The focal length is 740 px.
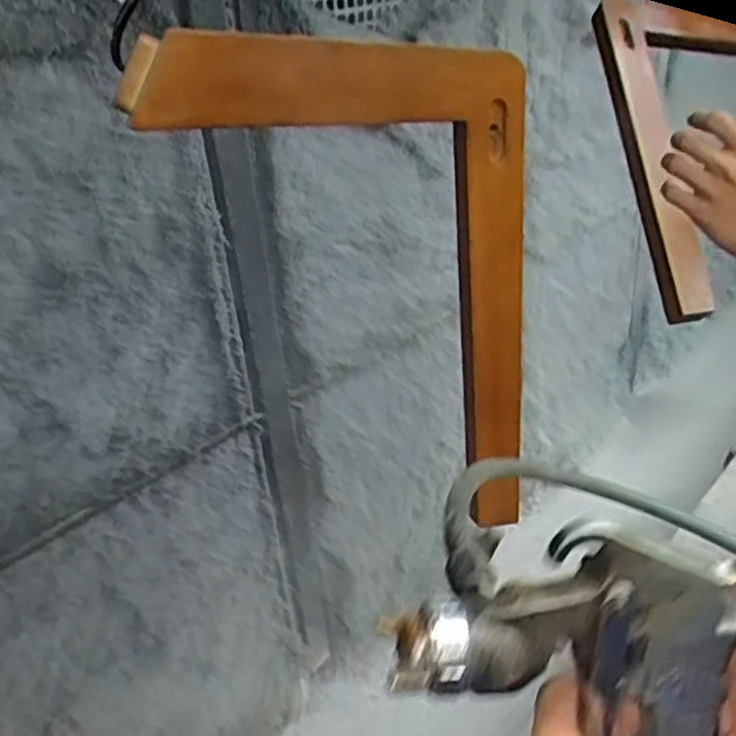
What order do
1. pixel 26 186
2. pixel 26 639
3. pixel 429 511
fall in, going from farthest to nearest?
1. pixel 429 511
2. pixel 26 639
3. pixel 26 186

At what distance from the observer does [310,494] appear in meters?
2.04

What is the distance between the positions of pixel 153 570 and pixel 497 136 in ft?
4.81

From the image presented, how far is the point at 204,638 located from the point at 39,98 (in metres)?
1.36

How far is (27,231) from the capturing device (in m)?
1.32

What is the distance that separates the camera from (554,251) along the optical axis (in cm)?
255.9

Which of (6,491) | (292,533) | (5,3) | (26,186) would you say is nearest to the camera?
(5,3)

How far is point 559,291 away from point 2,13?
6.490ft

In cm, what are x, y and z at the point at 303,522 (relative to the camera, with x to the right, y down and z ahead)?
(-17.8, 42.5, 204.6)

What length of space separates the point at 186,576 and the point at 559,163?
167.0 cm

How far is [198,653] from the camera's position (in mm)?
1936

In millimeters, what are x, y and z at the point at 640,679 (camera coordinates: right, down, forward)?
(92, 106, 251)

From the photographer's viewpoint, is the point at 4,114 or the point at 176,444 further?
the point at 176,444

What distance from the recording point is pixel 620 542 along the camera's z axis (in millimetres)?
231

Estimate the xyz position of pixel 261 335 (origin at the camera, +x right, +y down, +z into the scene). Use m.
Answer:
(-0.251, -0.076, 1.741)

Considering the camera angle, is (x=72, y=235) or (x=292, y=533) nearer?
(x=72, y=235)

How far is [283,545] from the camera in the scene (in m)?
2.02

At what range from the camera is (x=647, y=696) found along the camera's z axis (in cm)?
25.4

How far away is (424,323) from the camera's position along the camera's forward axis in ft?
7.00

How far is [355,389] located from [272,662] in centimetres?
84.3

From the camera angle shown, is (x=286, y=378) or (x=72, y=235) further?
(x=286, y=378)

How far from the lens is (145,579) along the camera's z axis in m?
1.74

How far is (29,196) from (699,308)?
3.625 ft
